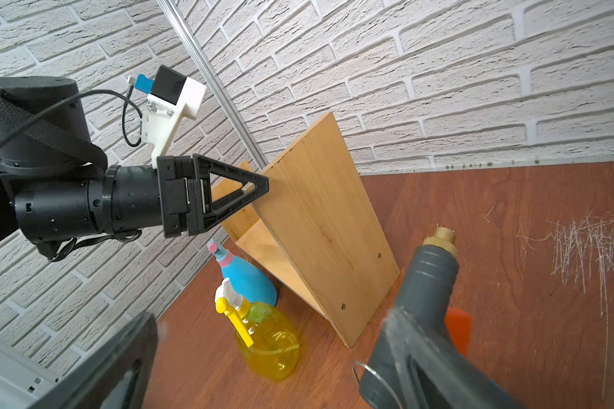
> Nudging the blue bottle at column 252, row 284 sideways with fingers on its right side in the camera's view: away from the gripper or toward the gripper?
Away from the gripper
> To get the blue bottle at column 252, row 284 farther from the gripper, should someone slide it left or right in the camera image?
Left
